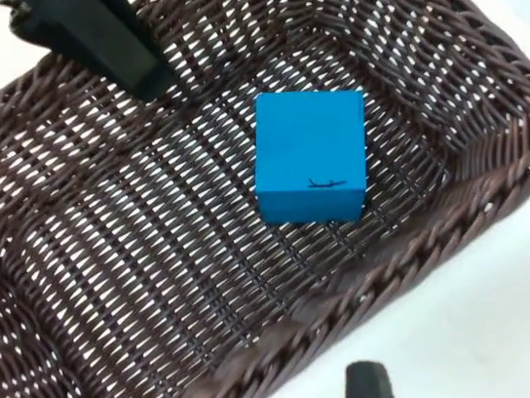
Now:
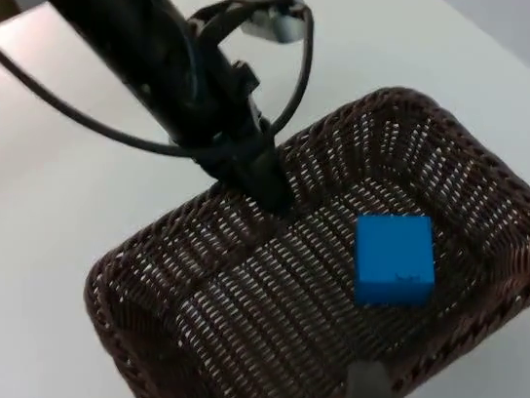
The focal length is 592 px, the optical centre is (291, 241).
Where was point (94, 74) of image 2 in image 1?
hidden
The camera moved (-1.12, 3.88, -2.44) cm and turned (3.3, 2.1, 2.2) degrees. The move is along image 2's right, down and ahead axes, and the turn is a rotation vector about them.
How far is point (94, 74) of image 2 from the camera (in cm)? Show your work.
Match in image 1: hidden, so can't triangulate
Depth by eye ≈ 64.0 cm
